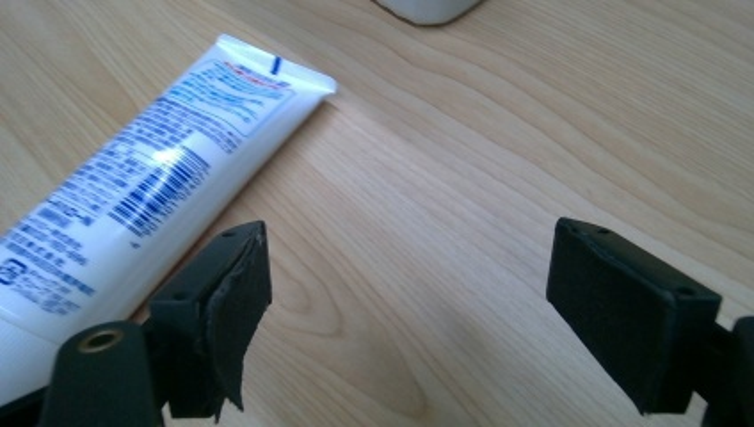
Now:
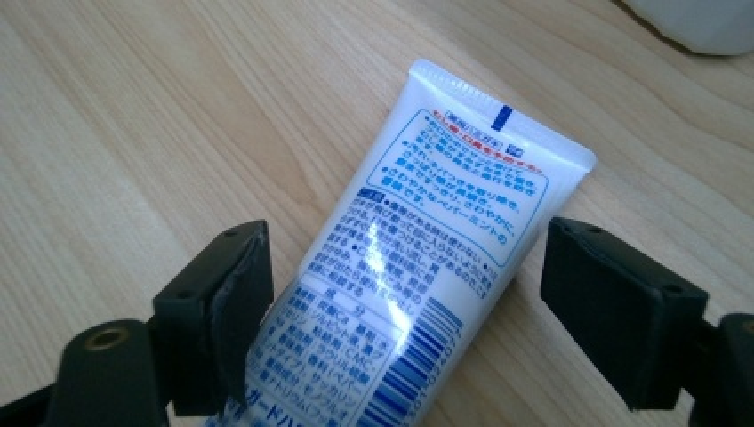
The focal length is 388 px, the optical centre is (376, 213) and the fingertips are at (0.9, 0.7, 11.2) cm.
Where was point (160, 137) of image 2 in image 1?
[34, 100]
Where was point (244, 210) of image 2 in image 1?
[89, 137]
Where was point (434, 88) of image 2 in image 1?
[232, 51]
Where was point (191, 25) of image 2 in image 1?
[67, 29]
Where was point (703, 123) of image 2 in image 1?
[423, 64]
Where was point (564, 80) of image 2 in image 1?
[332, 46]
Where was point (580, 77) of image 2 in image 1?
[343, 43]
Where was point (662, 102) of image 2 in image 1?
[396, 54]
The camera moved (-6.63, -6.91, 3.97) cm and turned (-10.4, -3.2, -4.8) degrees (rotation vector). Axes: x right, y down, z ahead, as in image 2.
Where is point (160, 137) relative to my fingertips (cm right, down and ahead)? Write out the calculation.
Match in image 1: (34, 100)
Lens distortion: small
Without the rotation = (34, 100) rotated by (10.4, 3.2, 4.8) degrees = (60, -3)
Disparity in y = -3 − 137 = -140 px
Pixels from centre = -3 − 213 = -216 px
Depth = (focal length × move down − pixels from centre × move ahead) / disparity = (388 × (-6.91) − (-216) × 3.97) / (-140) = (-2681.08 − (-857.52)) / (-140) = -1823.56 / (-140) = 13.0 cm
Right of the camera = (x − centre x) × depth / focal length = (160 − 376) × 13.0 / 388 = -7.2 cm
Down from the camera = (y − centre y) × depth / focal length = (137 − 213) × 13.0 / 388 = -2.5 cm
Offset = (right, down, depth) − fingertips = (-7.2, -2.5, 13.0) − (0.9, 0.7, 11.2) = (-8.1, -3.2, 1.8) cm
Would the fingertips close on that exact spot? no
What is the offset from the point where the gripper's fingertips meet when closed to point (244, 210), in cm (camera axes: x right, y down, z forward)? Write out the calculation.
Match in image 1: (89, 137)
Lens distortion: small
Without the rotation = (89, 137) rotated by (10.4, 3.2, 4.8) degrees = (116, 41)
Disparity in y = 41 − 210 = -169 px
Pixels from centre = 41 − 213 = -172 px
Depth = (focal length × move down − pixels from centre × move ahead) / disparity = (388 × (-6.91) − (-172) × 3.97) / (-169) = (-2681.08 − (-682.84)) / (-169) = -1998.24 / (-169) = 11.8 cm
Right of the camera = (x − centre x) × depth / focal length = (244 − 376) × 11.8 / 388 = -4.0 cm
Down from the camera = (y − centre y) × depth / focal length = (210 − 213) × 11.8 / 388 = -0.1 cm
Offset = (right, down, depth) − fingertips = (-4.0, -0.1, 11.8) − (0.9, 0.7, 11.2) = (-4.9, -0.8, 0.6) cm
Would the fingertips close on that exact spot? maybe
